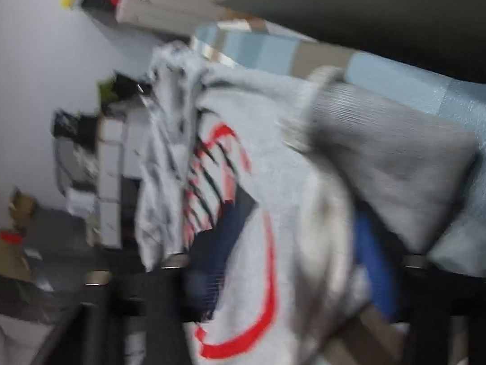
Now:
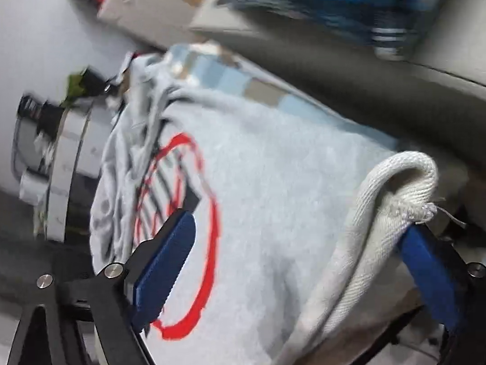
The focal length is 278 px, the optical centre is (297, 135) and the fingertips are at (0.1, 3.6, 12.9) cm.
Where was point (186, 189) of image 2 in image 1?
[237, 187]
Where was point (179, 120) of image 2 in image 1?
[218, 109]
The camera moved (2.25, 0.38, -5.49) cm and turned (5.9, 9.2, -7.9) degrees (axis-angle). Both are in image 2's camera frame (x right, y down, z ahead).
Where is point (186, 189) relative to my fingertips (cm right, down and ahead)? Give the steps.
In image 1: (237, 187)
Lens distortion: too large to triangulate
Estimated depth: about 28.0 cm
Right of the camera: about -12.0 cm
Down from the camera: about 5.8 cm
From the fingertips = (right, down, depth) - fingertips = (-12.0, 5.8, 28.0) - (0.1, 3.6, 12.9) = (-12.1, 2.2, 15.1) cm
Is that point where the fingertips would close? no
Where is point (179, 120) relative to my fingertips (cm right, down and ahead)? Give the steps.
In image 1: (218, 109)
Lens distortion: small
Without the rotation = (218, 109) rotated by (-5.9, -9.2, 7.9) degrees = (170, 123)
Shift in x = 170 - 179 = -9 px, too small to triangulate
Estimated depth: about 32.2 cm
Right of the camera: about -14.7 cm
Down from the camera: about -1.9 cm
From the fingertips = (right, down, depth) - fingertips = (-14.7, -1.9, 32.2) - (0.1, 3.6, 12.9) = (-14.8, -5.5, 19.3) cm
Is that point where the fingertips would close? no
